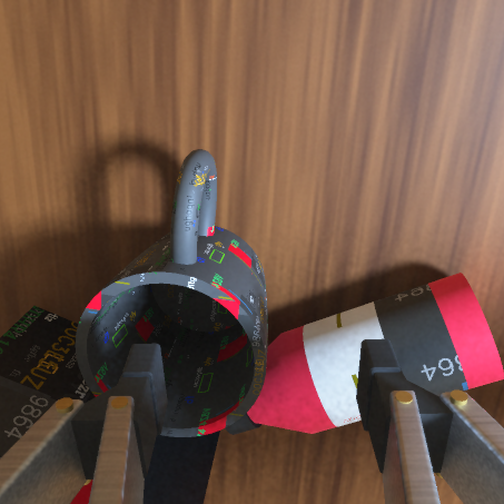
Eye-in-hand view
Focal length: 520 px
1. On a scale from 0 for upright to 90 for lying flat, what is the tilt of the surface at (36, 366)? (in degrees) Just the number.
0
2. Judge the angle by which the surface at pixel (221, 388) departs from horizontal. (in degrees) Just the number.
86
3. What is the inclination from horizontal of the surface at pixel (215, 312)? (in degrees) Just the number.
0
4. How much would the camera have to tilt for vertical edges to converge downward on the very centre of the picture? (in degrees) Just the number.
22
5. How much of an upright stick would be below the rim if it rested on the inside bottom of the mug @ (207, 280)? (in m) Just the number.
0.067
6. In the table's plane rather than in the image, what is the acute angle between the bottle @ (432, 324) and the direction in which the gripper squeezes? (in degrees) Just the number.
23
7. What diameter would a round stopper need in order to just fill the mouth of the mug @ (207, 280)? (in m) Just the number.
0.064
